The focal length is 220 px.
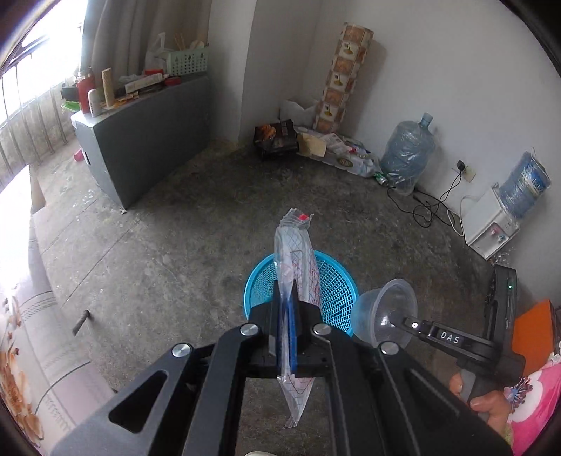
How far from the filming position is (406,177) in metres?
1.03

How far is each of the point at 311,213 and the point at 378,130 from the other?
0.80 metres

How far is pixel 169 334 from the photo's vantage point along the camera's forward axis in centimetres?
51.3

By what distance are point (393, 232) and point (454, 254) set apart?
458mm

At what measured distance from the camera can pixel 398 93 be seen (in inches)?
36.12

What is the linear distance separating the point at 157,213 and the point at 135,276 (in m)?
0.27

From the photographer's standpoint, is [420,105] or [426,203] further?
[426,203]

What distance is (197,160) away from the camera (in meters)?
0.95

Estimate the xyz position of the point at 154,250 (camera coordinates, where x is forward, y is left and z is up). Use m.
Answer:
(0.651, 0.432, -0.048)

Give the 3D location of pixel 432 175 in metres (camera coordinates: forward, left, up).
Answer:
(1.132, -1.002, 0.406)

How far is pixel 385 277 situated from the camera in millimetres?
755

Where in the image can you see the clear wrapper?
(294, 253)

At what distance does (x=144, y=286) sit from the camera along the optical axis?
0.57m

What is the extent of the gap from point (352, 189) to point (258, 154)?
1.673 feet

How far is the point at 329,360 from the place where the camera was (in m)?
0.07

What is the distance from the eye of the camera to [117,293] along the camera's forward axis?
21.06 inches

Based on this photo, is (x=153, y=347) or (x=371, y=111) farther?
(x=371, y=111)

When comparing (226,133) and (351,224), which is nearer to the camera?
(351,224)
